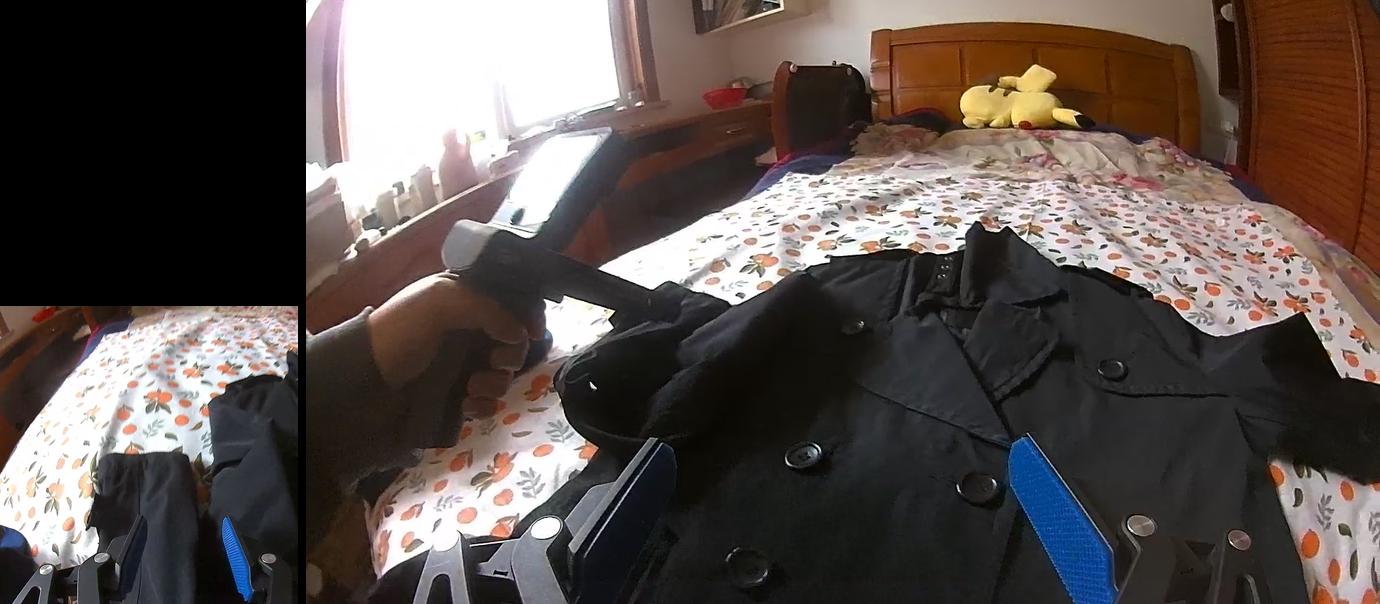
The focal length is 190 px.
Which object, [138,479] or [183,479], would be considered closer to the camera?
[183,479]

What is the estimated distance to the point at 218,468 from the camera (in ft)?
0.62

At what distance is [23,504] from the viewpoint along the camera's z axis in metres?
0.28

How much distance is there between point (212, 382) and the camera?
31.6 centimetres

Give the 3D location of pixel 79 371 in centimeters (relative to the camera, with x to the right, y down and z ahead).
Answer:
(-23.8, -27.4, 57.3)

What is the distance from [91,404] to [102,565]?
36.6 cm

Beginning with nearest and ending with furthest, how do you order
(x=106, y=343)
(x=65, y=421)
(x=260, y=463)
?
(x=260, y=463) → (x=65, y=421) → (x=106, y=343)

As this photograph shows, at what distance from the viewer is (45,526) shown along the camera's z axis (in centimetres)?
23.9

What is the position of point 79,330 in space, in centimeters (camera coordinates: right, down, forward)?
(-55.2, -90.5, 114.5)

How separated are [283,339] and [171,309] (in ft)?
2.39

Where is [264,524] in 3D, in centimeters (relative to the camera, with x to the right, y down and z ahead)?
(8.8, 5.3, 12.2)

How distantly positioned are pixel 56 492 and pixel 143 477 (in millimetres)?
153

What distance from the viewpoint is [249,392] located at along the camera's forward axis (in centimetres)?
24.6

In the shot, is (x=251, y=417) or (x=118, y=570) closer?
(x=118, y=570)

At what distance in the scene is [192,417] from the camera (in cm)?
27.4

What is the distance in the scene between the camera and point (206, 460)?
0.738 feet

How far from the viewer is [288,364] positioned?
275 millimetres

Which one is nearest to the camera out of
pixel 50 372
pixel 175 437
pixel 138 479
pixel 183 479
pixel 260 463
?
pixel 260 463

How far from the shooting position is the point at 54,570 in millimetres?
67

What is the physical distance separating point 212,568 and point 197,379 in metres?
0.31

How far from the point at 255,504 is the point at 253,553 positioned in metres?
0.08

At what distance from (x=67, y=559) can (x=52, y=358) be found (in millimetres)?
1274

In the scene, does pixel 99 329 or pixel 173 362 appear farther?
pixel 99 329
